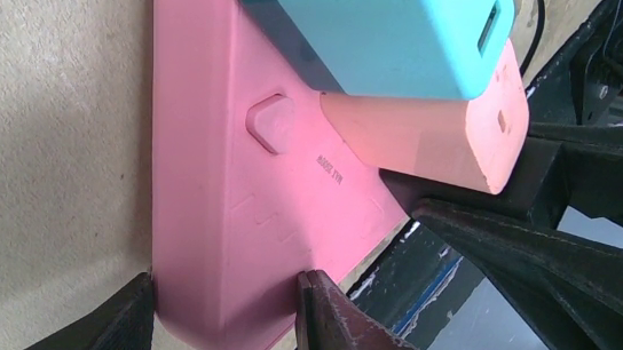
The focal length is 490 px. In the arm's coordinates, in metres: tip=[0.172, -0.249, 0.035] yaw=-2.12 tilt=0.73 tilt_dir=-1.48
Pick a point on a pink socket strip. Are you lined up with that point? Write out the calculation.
Pink socket strip: pixel (274, 206)
Going straight down, the gripper lands at: (233, 277)
Gap right in the picture ≈ 0.005 m
Gap up in the picture ≈ 0.026 m
Picture right, in the arm's axes = (cos(yaw), sin(yaw)) = (cos(-2.12), sin(-2.12)) = (-0.522, -0.853)
Picture up, in the arm's axes = (-sin(yaw), cos(yaw)) = (0.853, -0.522)
Move = gap right * picture right + gap up * picture up = 0.005 * (-0.522, -0.853) + 0.026 * (0.853, -0.522) = (0.020, -0.018) m
Goal = tip + move = (0.172, -0.249) + (0.020, -0.018) = (0.192, -0.267) m
Length of the move = sqrt(0.020^2 + (-0.018)^2) = 0.027 m
Lined up (within 0.02 m)? 0.027 >= 0.02, so no
